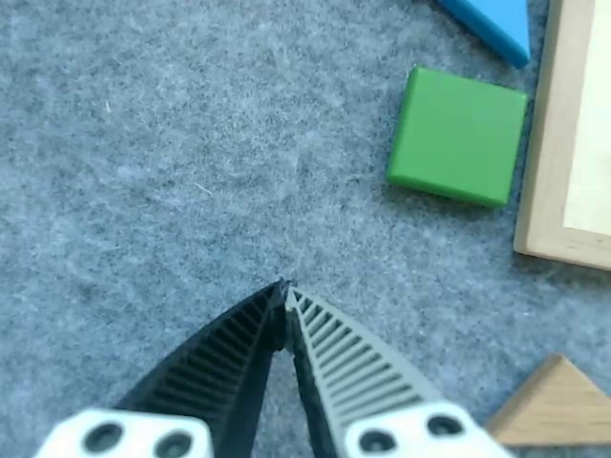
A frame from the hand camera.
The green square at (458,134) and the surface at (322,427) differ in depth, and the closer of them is the surface at (322,427).
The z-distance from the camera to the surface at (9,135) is 0.137 m.
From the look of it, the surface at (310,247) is 0.133 m from the camera.
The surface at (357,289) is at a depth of 0.132 m.
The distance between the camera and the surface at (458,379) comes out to 0.129 m.
